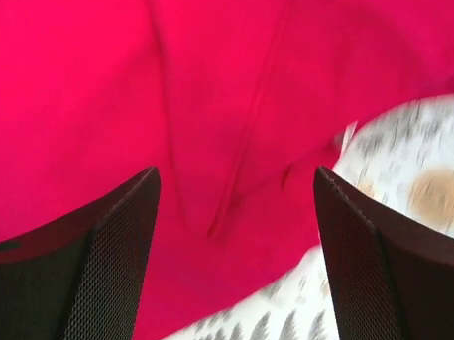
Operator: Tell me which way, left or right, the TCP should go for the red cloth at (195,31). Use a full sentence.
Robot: Relative to the gripper, the red cloth at (195,31) is on the left.
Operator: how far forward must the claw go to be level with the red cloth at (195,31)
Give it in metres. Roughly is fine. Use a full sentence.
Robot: The axial distance from the jaws to the red cloth at (195,31) is 0.11 metres.
